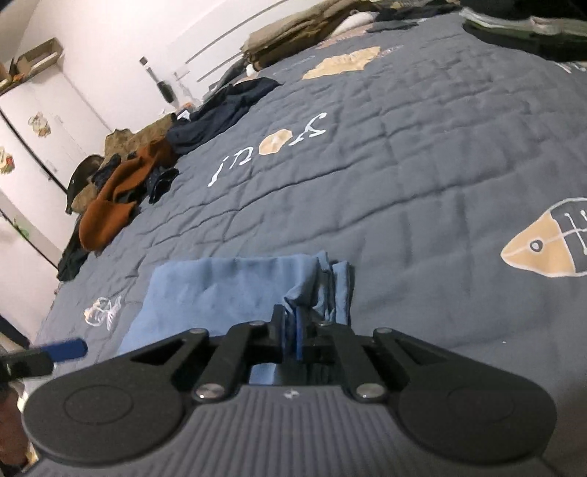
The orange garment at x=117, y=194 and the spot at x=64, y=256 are 34.2 cm apart.
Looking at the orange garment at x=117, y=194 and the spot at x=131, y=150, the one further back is the spot at x=131, y=150.
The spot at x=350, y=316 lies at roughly 15.5 cm from the camera.
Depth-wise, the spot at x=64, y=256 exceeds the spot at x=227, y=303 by 48.8 cm.
